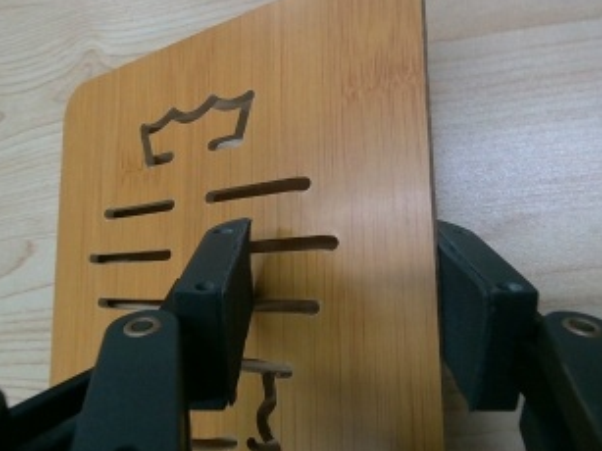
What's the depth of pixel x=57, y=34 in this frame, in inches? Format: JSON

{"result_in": 7.0}

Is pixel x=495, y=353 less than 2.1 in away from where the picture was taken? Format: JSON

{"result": false}

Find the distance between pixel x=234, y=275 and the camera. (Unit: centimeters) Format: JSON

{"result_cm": 8.0}

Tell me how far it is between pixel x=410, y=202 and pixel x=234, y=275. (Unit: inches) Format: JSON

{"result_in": 1.5}

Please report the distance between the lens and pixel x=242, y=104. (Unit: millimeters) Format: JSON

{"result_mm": 117}

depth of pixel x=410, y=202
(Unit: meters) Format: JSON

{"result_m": 0.087}

